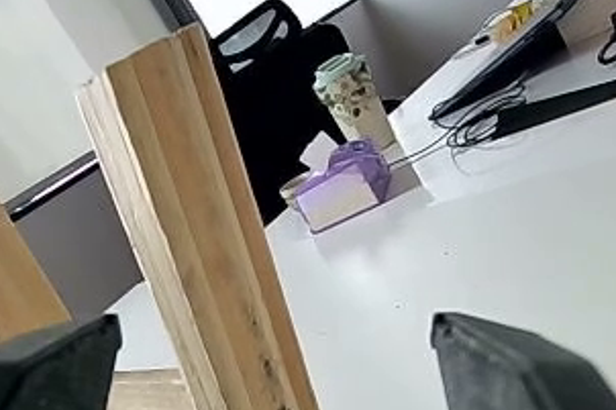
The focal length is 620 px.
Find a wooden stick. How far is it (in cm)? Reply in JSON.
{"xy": [158, 117], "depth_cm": 15.9}
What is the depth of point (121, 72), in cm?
15.2
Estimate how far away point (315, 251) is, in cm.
72.7
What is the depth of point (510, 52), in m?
0.838
